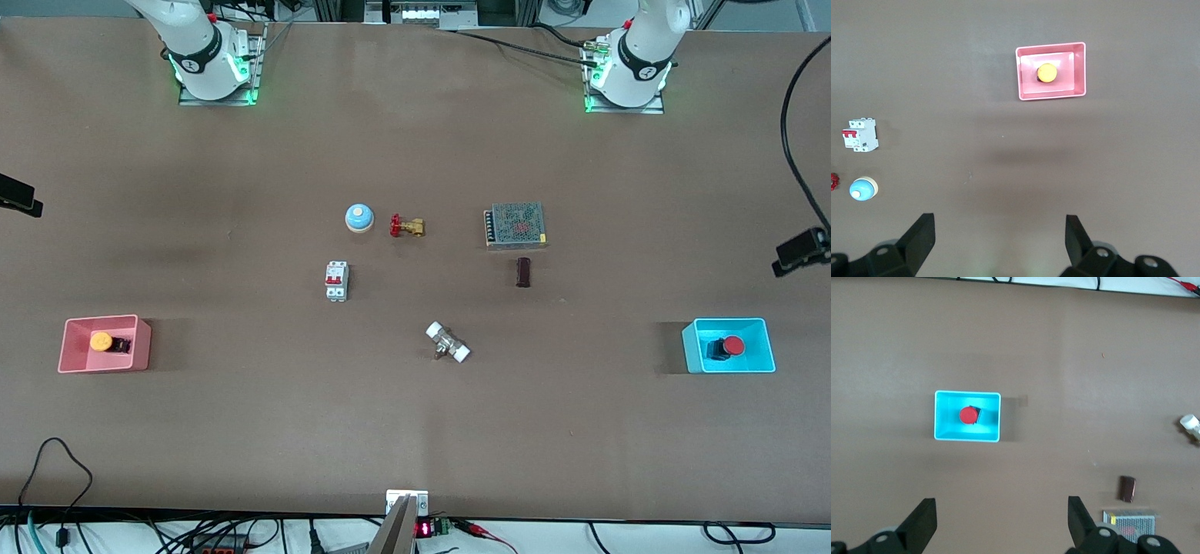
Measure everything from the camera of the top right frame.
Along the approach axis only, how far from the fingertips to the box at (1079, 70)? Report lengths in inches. 13.8 in.
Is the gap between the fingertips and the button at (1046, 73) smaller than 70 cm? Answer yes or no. Yes.
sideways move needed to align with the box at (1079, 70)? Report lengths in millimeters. Right by 153 mm.
